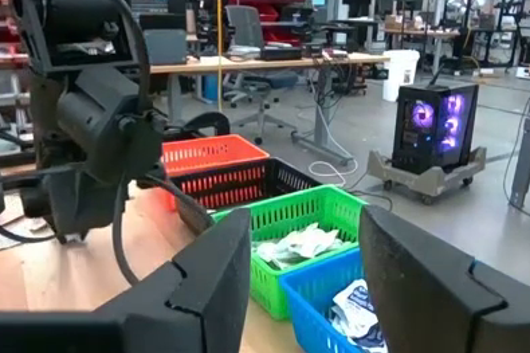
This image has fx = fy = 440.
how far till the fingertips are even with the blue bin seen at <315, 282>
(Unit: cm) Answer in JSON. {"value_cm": 17.8}
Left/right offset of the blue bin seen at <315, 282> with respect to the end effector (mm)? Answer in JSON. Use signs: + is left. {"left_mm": -30}
